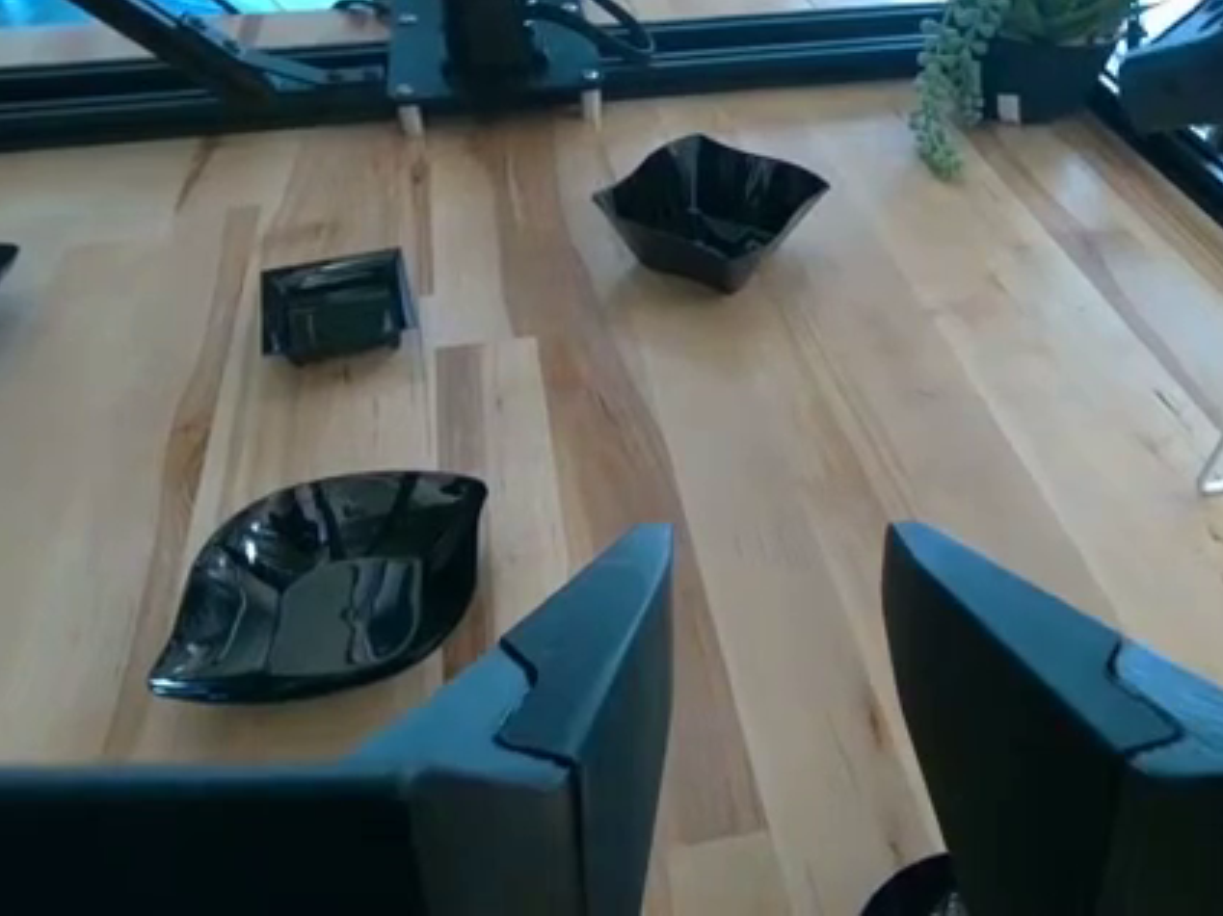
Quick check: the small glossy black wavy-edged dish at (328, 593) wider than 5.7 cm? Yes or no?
Yes.
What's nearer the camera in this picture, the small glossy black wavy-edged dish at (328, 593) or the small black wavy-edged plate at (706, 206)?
From the camera's viewpoint, the closer of the small glossy black wavy-edged dish at (328, 593) and the small black wavy-edged plate at (706, 206) is the small glossy black wavy-edged dish.
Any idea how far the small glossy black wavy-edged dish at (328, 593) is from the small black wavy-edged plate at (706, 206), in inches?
The small glossy black wavy-edged dish at (328, 593) and the small black wavy-edged plate at (706, 206) sit about 10.5 in from each other.
